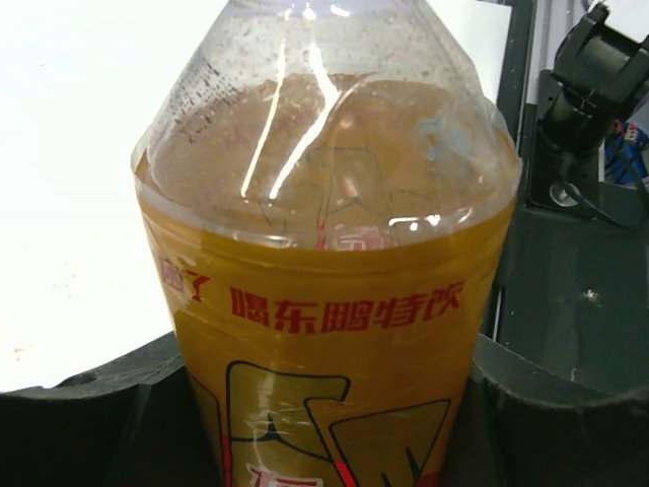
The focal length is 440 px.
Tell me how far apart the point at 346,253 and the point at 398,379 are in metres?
0.026

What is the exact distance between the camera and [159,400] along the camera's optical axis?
0.080 m

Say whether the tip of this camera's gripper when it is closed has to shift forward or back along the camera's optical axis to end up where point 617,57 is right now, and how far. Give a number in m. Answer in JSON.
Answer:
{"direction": "forward", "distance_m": 0.175}

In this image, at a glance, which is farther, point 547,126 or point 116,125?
point 116,125

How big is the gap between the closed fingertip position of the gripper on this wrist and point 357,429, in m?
0.077

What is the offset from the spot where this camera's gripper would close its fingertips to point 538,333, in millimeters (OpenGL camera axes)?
(181, -59, -217)

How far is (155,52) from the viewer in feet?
1.808

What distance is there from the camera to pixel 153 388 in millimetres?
77

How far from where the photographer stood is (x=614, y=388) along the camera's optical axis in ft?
1.117

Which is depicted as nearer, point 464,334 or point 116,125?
point 464,334

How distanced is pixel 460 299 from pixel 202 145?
1.73 inches

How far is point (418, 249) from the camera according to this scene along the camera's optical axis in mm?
55

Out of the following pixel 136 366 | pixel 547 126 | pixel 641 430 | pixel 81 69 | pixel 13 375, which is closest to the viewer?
pixel 641 430

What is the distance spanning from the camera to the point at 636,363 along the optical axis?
348 mm

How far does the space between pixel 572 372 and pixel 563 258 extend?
0.352 ft

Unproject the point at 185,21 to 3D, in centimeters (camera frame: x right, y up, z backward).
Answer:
(-17.9, 28.5, -57.6)

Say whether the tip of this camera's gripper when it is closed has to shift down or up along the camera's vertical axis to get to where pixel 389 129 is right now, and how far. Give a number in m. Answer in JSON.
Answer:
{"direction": "up", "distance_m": 0.035}

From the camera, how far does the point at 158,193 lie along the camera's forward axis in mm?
63

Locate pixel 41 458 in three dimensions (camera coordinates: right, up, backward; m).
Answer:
(-0.035, -0.026, -0.055)

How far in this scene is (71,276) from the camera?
0.411 meters

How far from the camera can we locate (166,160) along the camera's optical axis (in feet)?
0.213

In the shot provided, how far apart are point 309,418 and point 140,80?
54.9 centimetres

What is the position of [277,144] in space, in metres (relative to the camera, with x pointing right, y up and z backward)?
(-0.006, 0.013, -0.060)

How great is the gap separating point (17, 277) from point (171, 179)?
1.428 ft

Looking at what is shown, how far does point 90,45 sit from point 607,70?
1.877 ft

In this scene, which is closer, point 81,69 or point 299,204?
point 299,204

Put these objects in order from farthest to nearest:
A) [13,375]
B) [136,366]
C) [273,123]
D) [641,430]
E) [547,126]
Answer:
[547,126], [13,375], [136,366], [273,123], [641,430]
